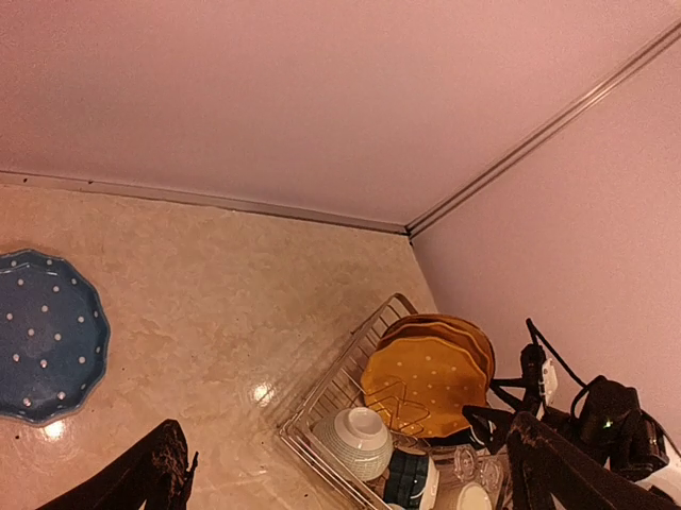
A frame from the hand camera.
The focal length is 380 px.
(1) Which is further off, the surface at 384,391 or the surface at 372,456?
Solution: The surface at 384,391
(2) Is it the case that the surface at 454,221 is closer to the camera than the surface at 40,343?
Solution: No
(3) How far from the surface at 372,456 is the surface at 83,175?
Solution: 56 centimeters
(4) What's the distance to the surface at 80,473 from the camera position?
Solution: 28 centimeters
(5) How far is the surface at 83,175 from me, looking through this camera?
Solution: 46 centimeters
(6) Please give distance of the surface at 40,343 from the surface at 80,473.
Solution: 15 centimeters
(7) Find the distance between the surface at 267,18 and the camera.
Solution: 37 centimeters
